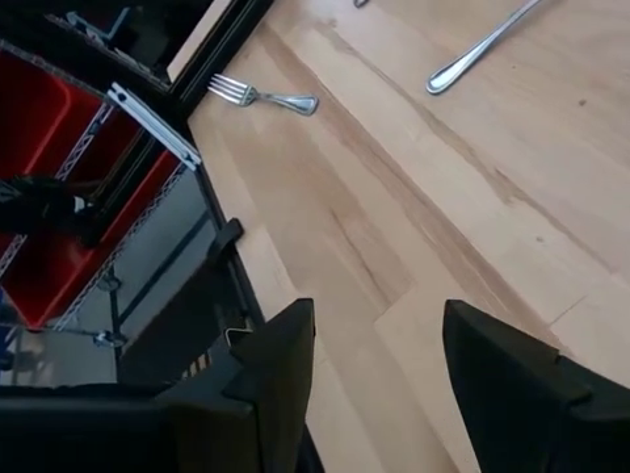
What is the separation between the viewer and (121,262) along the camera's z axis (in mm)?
2654

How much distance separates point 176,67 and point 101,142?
0.964m

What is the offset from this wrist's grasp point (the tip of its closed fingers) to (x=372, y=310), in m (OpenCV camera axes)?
(0.026, 0.037, 0.212)

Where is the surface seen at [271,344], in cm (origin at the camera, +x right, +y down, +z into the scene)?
(-0.8, 1.9, 7.6)

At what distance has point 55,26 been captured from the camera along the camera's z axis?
51.4 centimetres

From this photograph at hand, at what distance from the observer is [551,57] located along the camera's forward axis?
28.3cm

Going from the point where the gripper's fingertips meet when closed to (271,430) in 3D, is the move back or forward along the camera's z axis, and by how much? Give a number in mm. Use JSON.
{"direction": "back", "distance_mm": 43}

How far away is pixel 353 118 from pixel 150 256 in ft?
7.385

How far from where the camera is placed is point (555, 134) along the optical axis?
0.870ft

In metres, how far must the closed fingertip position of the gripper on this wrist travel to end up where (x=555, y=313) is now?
0.176

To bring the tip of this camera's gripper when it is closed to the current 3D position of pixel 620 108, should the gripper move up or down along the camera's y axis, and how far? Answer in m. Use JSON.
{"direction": "up", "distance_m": 0.096}

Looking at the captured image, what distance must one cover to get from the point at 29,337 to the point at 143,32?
7.559ft

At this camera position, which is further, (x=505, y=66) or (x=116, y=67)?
(x=116, y=67)

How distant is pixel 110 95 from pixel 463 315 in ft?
2.008

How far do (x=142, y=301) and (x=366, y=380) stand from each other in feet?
7.353

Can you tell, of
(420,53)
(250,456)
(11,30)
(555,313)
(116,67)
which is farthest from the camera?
(116,67)

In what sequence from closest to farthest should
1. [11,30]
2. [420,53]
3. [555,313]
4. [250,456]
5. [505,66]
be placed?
[250,456]
[555,313]
[505,66]
[420,53]
[11,30]

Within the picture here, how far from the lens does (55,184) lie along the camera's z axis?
661 millimetres

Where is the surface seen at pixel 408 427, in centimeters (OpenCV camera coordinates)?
(6.1, 12.5, 27.2)

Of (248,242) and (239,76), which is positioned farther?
(239,76)

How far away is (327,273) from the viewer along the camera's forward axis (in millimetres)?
362

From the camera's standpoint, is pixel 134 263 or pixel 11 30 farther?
pixel 134 263

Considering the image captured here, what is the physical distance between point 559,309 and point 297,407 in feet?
0.677

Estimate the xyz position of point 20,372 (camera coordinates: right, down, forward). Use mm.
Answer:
(-2076, 960, 3089)

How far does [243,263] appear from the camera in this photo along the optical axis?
1.465 ft

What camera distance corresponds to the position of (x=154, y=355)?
2072 millimetres

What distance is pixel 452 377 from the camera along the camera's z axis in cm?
9.7
